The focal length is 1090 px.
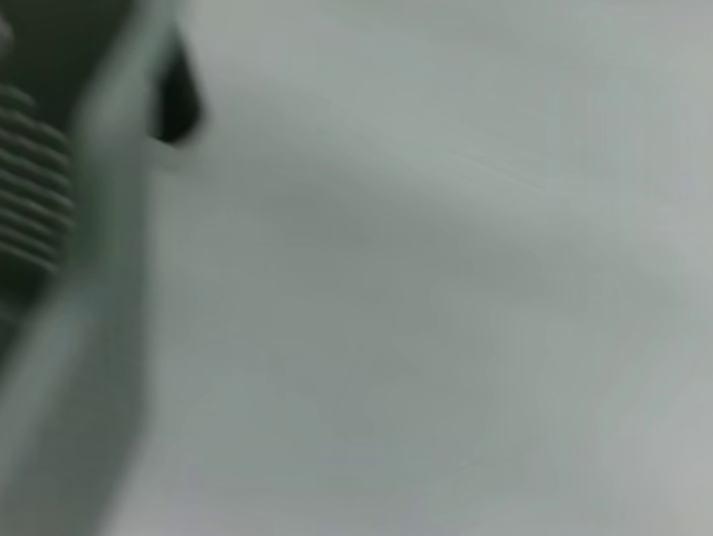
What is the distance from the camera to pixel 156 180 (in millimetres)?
466

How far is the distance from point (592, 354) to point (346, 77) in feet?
0.581

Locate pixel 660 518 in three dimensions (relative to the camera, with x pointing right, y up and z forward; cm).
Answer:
(10.7, -8.9, 39.2)

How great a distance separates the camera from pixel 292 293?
0.437 meters

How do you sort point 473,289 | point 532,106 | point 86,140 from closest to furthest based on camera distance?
point 86,140 → point 473,289 → point 532,106

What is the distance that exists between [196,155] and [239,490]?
0.163 meters

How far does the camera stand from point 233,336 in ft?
1.382

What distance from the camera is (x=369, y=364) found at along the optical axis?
0.419 metres

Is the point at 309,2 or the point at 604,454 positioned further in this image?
the point at 309,2

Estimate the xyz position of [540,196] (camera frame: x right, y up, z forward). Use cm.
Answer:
(7.9, 3.1, 48.0)

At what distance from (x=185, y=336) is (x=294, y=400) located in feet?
0.166

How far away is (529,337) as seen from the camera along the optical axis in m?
0.434

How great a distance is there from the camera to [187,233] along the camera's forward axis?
450 millimetres

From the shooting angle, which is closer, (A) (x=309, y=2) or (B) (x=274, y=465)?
(B) (x=274, y=465)

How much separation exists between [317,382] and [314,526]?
5.8 cm

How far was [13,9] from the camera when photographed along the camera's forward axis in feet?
0.999

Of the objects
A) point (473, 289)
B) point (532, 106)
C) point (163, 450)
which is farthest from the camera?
point (532, 106)

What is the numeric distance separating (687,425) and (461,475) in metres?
0.090

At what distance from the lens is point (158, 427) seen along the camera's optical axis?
15.45 inches

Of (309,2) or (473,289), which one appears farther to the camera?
(309,2)

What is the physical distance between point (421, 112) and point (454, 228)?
0.069 metres

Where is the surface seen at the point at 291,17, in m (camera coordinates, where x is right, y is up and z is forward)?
(-0.032, 0.123, 0.538)

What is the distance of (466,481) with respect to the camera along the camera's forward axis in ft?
1.288
